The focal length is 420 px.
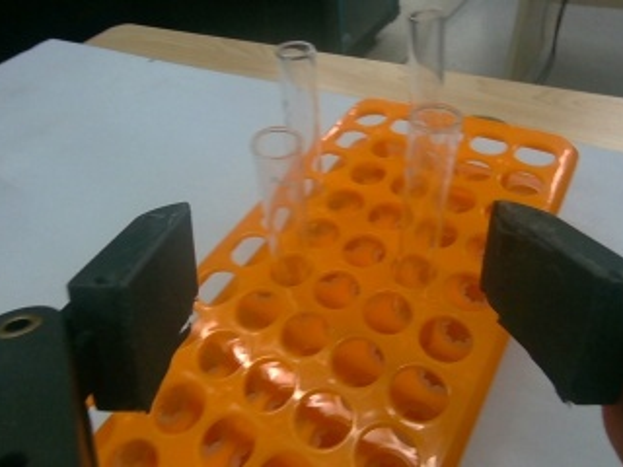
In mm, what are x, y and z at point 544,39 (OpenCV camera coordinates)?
(721, -600, 1307)

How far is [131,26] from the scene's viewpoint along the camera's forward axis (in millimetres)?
594

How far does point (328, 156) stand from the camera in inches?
9.08

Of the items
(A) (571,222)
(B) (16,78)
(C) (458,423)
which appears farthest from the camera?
(B) (16,78)

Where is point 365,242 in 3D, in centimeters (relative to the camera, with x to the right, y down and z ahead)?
(2.3, 0.4, 18.5)

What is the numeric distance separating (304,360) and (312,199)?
0.083 metres

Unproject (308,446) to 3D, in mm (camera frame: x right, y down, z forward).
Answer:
(-1, 66, 131)

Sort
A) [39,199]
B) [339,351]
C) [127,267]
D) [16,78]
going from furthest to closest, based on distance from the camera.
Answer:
[16,78] > [39,199] > [339,351] > [127,267]

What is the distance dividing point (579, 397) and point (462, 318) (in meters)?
0.075

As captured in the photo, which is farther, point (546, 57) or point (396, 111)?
point (546, 57)

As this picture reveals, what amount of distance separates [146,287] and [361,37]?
184.6 centimetres

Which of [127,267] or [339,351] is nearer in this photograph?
[127,267]

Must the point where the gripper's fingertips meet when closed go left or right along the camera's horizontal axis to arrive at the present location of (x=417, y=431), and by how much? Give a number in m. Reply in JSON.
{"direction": "right", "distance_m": 0.024}

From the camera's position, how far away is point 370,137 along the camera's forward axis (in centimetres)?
23.3

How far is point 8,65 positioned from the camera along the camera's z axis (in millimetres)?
505

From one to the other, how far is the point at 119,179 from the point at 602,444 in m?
0.326

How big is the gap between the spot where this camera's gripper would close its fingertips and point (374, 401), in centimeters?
5.4

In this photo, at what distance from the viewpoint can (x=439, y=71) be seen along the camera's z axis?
18.1 cm

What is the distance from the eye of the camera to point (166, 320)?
0.281ft

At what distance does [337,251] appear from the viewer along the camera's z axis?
181 millimetres

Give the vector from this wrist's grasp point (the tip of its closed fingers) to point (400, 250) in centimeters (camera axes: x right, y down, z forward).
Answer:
(2.9, -0.2, 6.5)

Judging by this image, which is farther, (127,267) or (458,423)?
(458,423)

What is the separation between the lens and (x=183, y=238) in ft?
0.312

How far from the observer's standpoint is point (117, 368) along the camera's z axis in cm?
7.4

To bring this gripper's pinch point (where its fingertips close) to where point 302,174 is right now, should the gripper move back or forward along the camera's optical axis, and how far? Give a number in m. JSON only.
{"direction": "forward", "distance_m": 0.021}

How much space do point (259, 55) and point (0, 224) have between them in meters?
0.309

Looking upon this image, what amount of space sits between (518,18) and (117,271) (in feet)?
5.191
